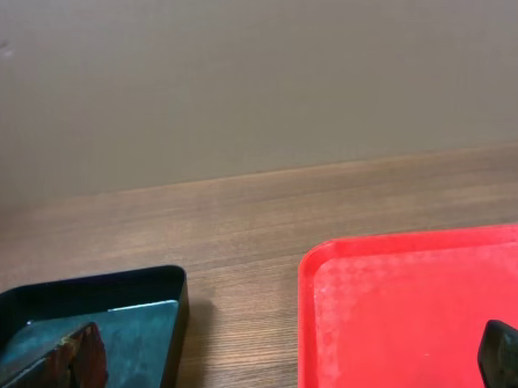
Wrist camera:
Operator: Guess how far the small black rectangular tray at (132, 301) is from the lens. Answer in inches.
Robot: 14.3 inches.
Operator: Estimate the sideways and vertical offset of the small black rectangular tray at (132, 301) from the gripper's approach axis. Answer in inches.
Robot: 6.2 inches to the left; 6.6 inches down.
